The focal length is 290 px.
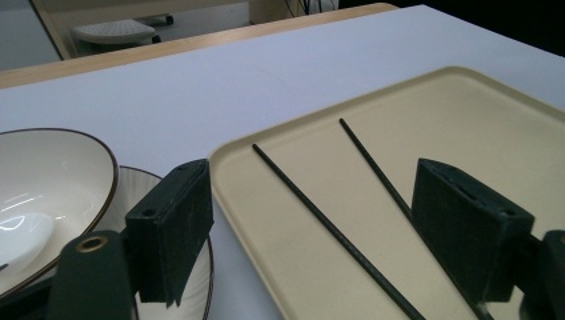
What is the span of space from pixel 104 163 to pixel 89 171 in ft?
0.066

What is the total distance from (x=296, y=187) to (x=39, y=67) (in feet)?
1.331

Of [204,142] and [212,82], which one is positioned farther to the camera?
[212,82]

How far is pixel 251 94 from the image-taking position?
0.338m

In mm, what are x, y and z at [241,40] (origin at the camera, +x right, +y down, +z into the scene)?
(-63, -183, 441)

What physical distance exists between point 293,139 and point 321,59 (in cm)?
18.2

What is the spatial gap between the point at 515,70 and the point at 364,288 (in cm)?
42.1

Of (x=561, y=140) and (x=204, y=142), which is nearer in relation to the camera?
(x=204, y=142)

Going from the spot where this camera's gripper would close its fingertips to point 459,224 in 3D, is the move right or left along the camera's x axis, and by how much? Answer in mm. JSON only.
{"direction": "right", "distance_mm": 36}

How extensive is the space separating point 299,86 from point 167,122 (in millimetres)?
160

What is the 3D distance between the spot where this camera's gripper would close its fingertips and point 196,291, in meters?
0.102

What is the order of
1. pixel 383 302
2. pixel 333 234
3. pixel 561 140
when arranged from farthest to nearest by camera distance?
1. pixel 561 140
2. pixel 333 234
3. pixel 383 302

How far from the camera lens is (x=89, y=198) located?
0.607ft

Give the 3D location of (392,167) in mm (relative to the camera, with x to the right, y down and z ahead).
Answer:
(99, 6, 262)

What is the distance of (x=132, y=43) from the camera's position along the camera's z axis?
1.621 meters

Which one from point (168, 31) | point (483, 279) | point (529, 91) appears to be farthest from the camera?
point (168, 31)

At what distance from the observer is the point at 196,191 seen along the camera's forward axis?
0.275 feet

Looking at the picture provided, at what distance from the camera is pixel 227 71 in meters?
0.372

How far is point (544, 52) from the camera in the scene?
45.9 centimetres

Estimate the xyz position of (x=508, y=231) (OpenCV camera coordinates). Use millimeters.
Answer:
(49, 15, 62)

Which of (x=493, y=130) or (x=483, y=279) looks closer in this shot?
(x=483, y=279)

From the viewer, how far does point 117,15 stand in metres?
1.174

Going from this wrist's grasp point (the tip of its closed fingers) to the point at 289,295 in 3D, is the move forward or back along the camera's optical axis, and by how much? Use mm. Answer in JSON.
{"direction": "forward", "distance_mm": 64}

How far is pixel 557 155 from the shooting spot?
0.922ft

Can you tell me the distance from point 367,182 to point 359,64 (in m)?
0.220

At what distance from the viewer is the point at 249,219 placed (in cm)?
21.5

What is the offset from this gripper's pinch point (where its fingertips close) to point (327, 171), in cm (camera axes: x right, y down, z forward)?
(2.9, 0.2, 14.1)
